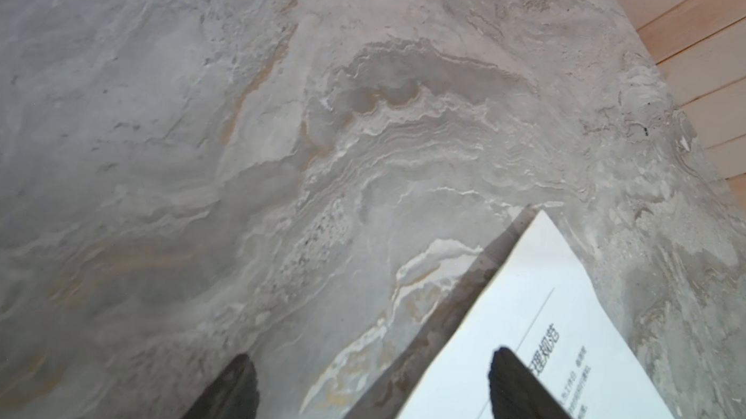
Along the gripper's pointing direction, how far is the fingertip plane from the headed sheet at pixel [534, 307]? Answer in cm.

7.1

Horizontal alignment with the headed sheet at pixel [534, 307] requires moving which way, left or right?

right

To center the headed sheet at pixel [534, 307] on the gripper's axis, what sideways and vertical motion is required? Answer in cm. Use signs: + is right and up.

8.5, -5.5

